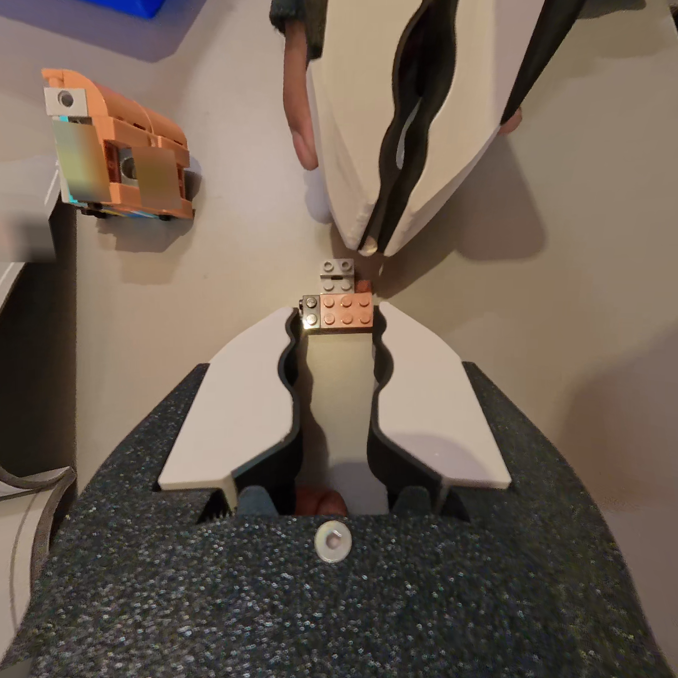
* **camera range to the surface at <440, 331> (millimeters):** 148
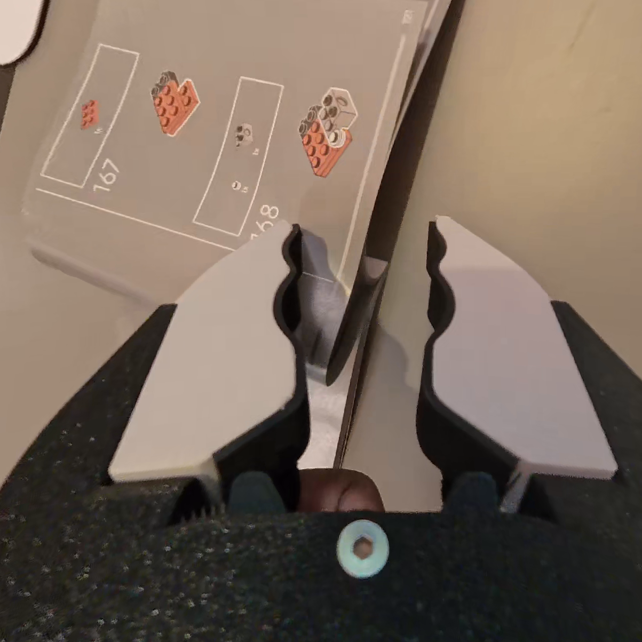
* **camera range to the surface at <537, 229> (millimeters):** 152
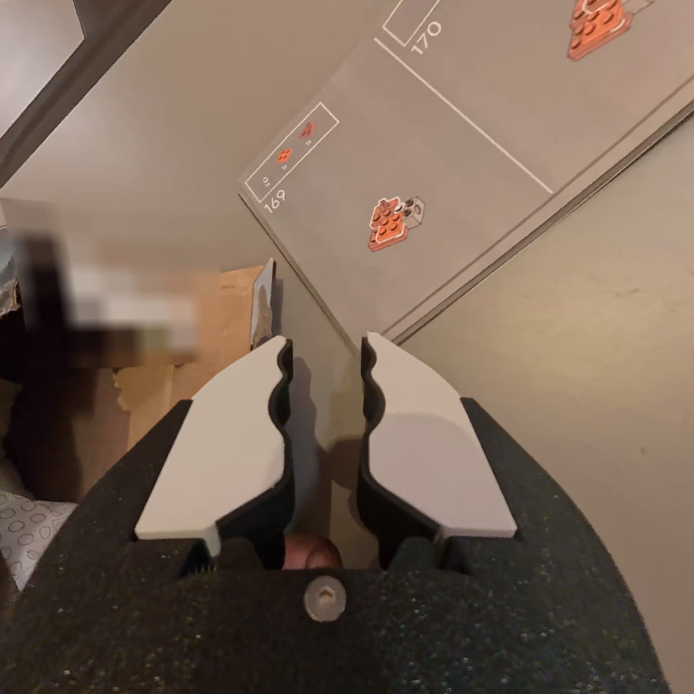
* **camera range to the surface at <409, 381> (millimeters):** 101
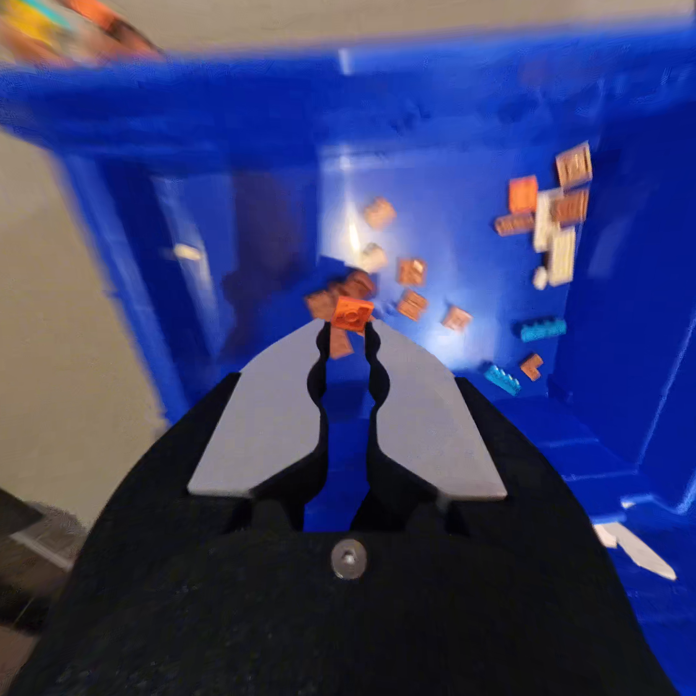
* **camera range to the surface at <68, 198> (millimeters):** 178
